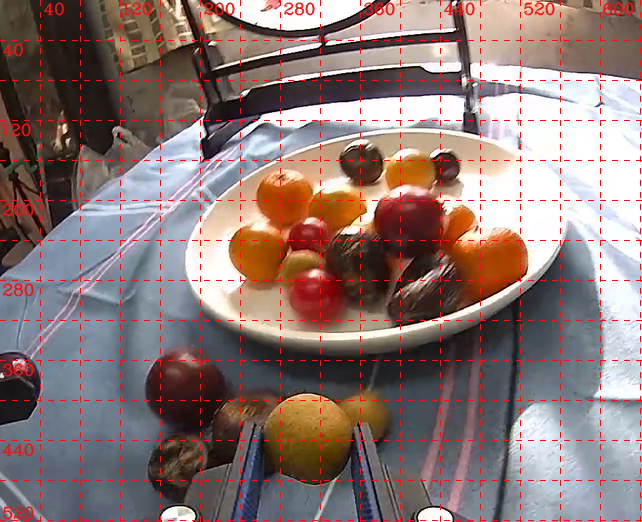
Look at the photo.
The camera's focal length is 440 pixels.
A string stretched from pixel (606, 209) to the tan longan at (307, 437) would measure 30.5 cm.
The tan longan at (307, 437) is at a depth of 10.7 cm.
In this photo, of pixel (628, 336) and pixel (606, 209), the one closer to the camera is pixel (628, 336).
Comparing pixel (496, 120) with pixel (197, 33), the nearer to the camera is pixel (496, 120).
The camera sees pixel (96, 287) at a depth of 35.3 cm.
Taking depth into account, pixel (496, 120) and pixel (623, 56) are 78.4 cm apart.
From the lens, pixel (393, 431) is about 18.4 cm away.
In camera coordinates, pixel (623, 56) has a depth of 83.7 cm.
